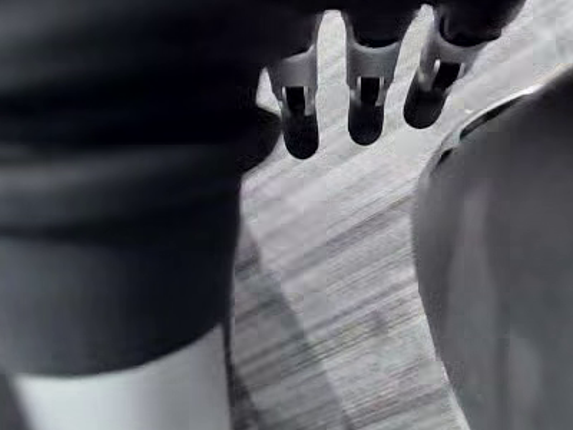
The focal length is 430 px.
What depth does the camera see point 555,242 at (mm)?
103 millimetres

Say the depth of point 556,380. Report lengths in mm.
95 millimetres

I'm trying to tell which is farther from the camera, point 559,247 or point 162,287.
point 559,247

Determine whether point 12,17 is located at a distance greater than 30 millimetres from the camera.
yes

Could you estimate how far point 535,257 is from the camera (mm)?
108 millimetres

